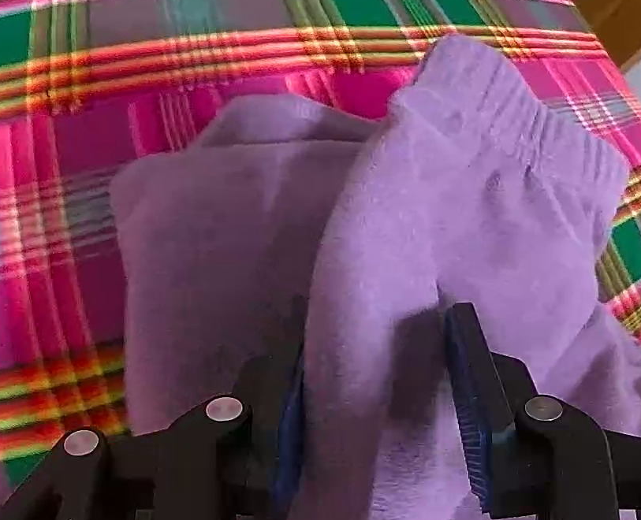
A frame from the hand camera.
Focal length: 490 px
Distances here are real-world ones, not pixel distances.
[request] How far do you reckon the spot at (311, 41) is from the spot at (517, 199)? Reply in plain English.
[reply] Going straight from the spot at (311, 41) to the spot at (517, 199) covers 14.6 cm.
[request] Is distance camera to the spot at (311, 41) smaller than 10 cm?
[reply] no
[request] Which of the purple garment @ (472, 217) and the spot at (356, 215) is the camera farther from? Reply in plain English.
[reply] Looking at the purple garment @ (472, 217) and the spot at (356, 215), the one further back is the purple garment @ (472, 217).
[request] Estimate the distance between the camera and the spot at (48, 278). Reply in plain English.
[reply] Relative to the camera, the spot at (48, 278) sits at a depth of 16.0 cm.
